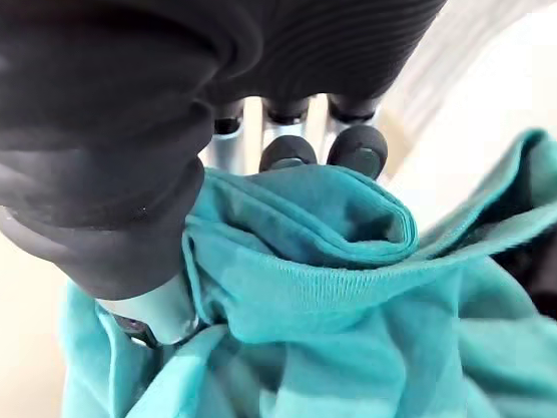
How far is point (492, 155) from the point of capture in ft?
0.442

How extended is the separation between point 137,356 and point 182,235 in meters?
0.042

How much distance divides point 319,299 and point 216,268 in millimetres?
28

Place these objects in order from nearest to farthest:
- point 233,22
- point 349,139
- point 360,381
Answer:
point 233,22, point 360,381, point 349,139

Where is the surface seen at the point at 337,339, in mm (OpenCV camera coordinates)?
(15, 34, 78)

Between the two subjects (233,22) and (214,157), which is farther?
(214,157)

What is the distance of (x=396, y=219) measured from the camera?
0.086 meters

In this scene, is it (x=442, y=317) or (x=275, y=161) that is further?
(x=275, y=161)

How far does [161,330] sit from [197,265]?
0.84 inches

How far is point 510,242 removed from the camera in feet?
0.246

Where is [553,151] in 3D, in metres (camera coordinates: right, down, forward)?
(0.071, -0.015, 0.083)

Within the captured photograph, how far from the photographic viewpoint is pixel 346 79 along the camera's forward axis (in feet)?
0.289

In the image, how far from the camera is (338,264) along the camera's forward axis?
8.0 cm

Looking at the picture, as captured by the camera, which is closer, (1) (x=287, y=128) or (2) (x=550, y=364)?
(2) (x=550, y=364)

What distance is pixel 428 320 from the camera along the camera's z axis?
0.266 ft

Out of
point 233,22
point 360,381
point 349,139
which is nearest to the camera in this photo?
point 233,22

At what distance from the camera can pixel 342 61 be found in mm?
80

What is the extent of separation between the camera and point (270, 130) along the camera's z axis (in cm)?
12.0

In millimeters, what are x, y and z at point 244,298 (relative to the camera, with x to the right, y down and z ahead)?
(-9, 24, 79)

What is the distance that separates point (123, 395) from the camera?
0.263 feet

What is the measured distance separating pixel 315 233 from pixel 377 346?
3.3 cm

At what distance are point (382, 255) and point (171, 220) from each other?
2.08 inches

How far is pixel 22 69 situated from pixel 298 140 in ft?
0.305
